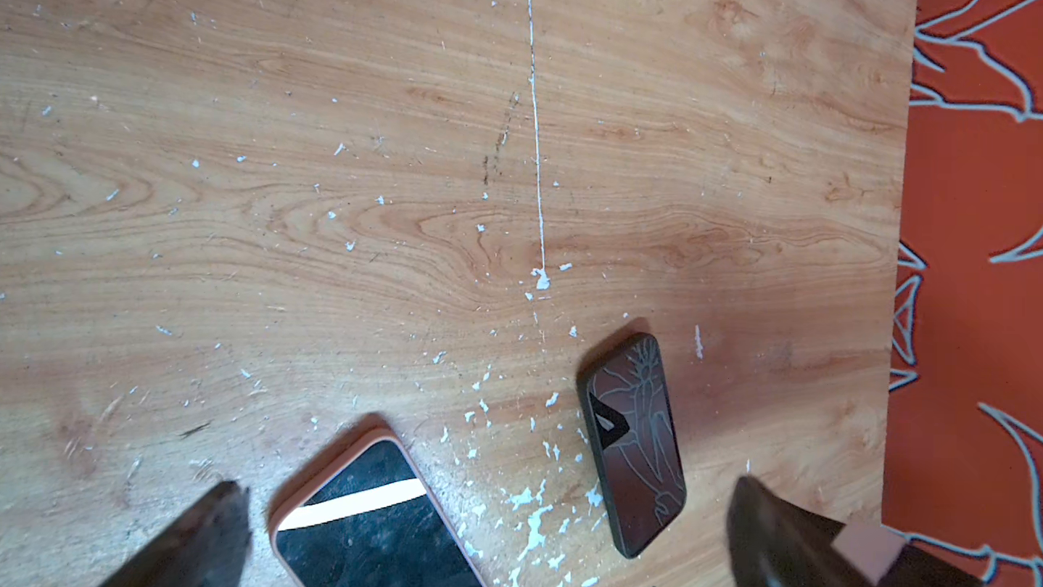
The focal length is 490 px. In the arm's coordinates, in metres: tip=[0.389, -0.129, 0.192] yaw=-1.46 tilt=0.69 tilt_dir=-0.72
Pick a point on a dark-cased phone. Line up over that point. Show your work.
Dark-cased phone: pixel (365, 543)
Going straight down, the gripper lands at: (294, 330)
Gap right in the image ~ 0.033 m
Gap up in the image ~ -0.108 m
Image right, in the arm's axes = (cos(yaw), sin(yaw)) = (cos(-1.46), sin(-1.46)) = (0.111, -0.994)
Image up, in the arm's axes = (-sin(yaw), cos(yaw)) = (0.994, 0.111)
Move = gap right * image right + gap up * image up = 0.033 * (0.111, -0.994) + (-0.108) * (0.994, 0.111) = (-0.104, -0.045) m
New position = tip + move = (0.389, -0.129) + (-0.104, -0.045) = (0.285, -0.174) m
Distance to move = sqrt((-0.104)**2 + (-0.045)**2) = 0.113 m
Already lined up (within 0.02 m)? 0.113 >= 0.02, so no
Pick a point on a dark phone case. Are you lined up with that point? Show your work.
Dark phone case: pixel (621, 383)
Going straight down, the gripper lands at: (294, 330)
Gap right in the image ~ 0.221 m
Gap up in the image ~ -0.059 m
Image right, in the arm's axes = (cos(yaw), sin(yaw)) = (cos(-1.46), sin(-1.46)) = (0.111, -0.994)
Image up, in the arm's axes = (-sin(yaw), cos(yaw)) = (0.994, 0.111)
Move = gap right * image right + gap up * image up = 0.221 * (0.111, -0.994) + (-0.059) * (0.994, 0.111) = (-0.034, -0.226) m
New position = tip + move = (0.389, -0.129) + (-0.034, -0.226) = (0.355, -0.355) m
Distance to move = sqrt((-0.034)**2 + (-0.226)**2) = 0.229 m
Lined up (within 0.02 m)? 0.229 >= 0.02, so no
